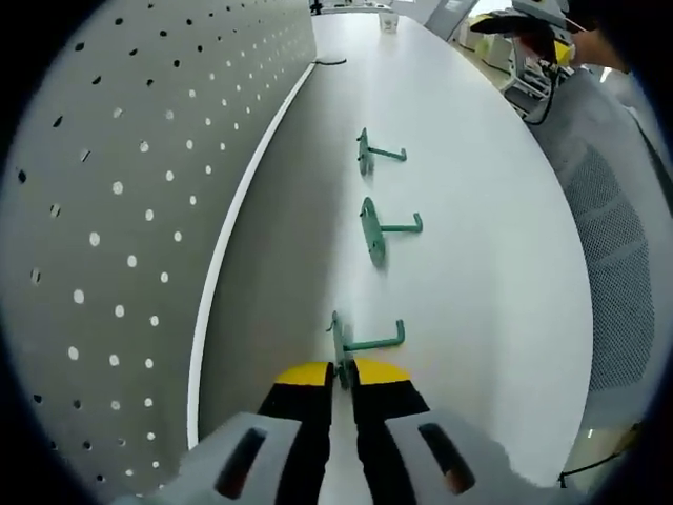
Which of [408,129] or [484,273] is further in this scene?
[408,129]

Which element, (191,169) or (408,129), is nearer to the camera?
(191,169)

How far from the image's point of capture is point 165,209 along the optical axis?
0.309 feet

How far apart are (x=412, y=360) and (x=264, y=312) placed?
0.099m

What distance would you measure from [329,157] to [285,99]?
0.422 ft

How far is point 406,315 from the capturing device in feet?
0.428

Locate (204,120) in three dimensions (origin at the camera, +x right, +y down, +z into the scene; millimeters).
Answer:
(-90, -91, 107)

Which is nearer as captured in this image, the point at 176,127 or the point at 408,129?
the point at 176,127

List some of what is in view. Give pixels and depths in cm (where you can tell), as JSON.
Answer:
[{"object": "white pegboard", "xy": [126, 209]}, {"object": "white desk", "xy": [494, 253], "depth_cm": 14.0}]

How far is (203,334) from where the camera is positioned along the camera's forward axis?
0.432ft

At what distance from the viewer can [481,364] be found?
112mm

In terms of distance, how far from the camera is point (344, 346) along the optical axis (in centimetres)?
12.4

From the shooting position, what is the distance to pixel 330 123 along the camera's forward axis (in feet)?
0.677

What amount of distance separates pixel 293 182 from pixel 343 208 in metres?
0.051

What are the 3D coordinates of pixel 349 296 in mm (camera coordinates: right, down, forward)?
(6, 24, 138)

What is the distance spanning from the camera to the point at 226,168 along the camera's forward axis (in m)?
0.146

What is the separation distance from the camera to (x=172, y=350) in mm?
101

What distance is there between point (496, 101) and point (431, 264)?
34.5 centimetres
